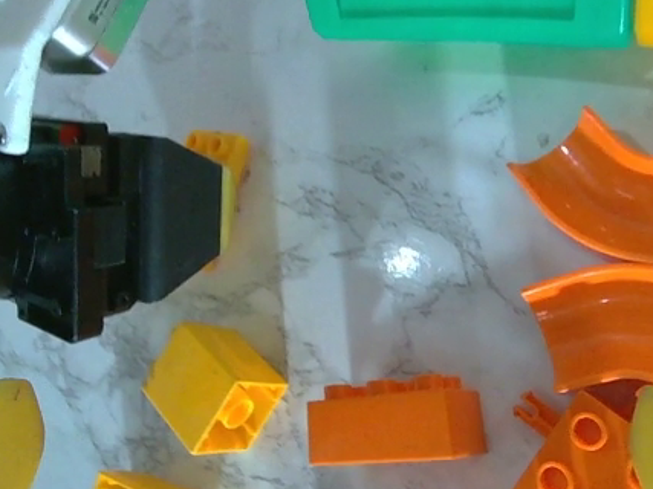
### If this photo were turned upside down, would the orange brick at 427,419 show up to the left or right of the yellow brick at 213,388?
left

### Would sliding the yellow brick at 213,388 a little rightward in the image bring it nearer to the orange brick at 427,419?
yes

